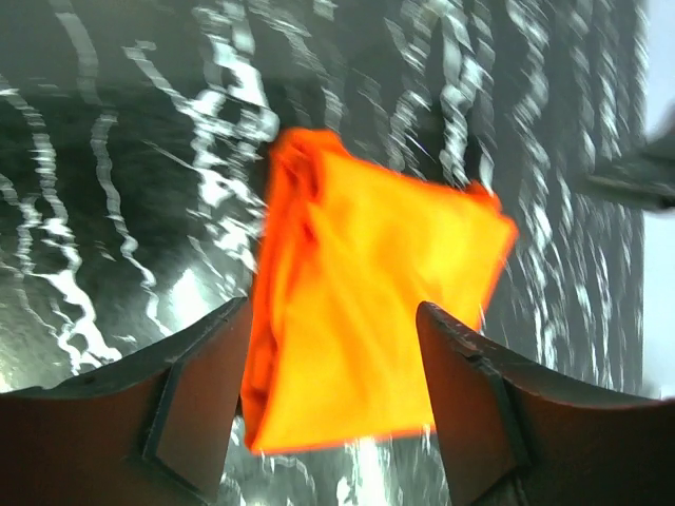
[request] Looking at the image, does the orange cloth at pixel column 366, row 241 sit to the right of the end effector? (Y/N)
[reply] Y.
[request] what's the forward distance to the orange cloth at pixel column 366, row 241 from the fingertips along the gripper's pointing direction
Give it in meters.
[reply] Around 0.103 m.
